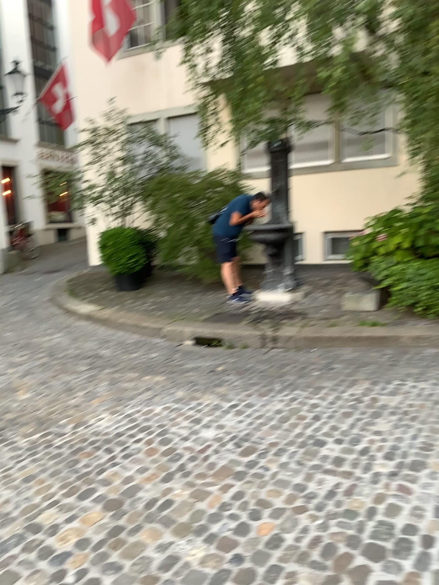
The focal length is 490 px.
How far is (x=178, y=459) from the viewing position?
288cm

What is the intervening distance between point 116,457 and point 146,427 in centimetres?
40

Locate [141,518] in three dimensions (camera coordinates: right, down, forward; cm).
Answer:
(-38, 110, 235)

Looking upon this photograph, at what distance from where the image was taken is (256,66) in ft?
14.3

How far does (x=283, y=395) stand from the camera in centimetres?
374

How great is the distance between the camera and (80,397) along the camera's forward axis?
389 cm

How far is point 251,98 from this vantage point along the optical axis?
483cm

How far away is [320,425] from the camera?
3189 mm

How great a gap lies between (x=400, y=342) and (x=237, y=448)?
2.56 metres

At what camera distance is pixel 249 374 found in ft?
14.1

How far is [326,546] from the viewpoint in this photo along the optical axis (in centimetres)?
208

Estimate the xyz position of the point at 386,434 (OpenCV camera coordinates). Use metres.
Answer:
(1.02, 0.88, 3.00)

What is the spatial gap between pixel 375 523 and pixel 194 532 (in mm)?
818

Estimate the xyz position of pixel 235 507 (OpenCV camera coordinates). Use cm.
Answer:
(7, 106, 239)

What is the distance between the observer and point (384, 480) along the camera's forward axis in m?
2.52

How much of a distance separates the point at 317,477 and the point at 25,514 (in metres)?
1.51

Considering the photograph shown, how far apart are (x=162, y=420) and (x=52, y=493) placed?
955mm
